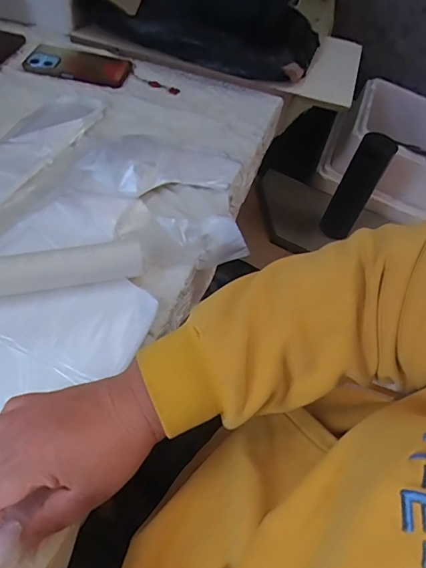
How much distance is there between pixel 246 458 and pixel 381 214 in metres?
0.76

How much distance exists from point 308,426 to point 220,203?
0.29 meters

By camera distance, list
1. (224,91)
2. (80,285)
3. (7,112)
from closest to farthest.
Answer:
(80,285)
(7,112)
(224,91)

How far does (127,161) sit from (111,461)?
352 mm

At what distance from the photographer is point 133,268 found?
0.44 meters

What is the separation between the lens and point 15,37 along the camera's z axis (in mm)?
697

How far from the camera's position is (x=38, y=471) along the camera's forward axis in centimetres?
27.9

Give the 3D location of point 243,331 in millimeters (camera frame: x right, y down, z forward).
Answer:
(22, 34, 305)

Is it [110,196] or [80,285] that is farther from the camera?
[110,196]

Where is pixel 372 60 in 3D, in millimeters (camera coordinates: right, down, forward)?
(378, -530, 1012)

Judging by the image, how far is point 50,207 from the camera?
486mm

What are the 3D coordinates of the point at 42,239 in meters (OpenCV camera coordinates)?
(-0.187, -0.049, 0.466)

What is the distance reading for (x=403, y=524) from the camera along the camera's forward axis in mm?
187

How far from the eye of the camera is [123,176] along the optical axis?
514mm

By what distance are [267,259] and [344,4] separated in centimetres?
59.3

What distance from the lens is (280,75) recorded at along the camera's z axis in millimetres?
676

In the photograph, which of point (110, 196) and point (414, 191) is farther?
point (414, 191)

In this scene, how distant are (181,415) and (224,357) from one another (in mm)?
52

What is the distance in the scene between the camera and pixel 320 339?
0.983 feet

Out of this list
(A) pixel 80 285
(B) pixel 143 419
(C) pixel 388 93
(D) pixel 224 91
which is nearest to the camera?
(B) pixel 143 419

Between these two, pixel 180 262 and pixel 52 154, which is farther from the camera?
pixel 52 154

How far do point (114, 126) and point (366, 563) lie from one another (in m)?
0.57

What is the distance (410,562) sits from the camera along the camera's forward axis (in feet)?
0.58
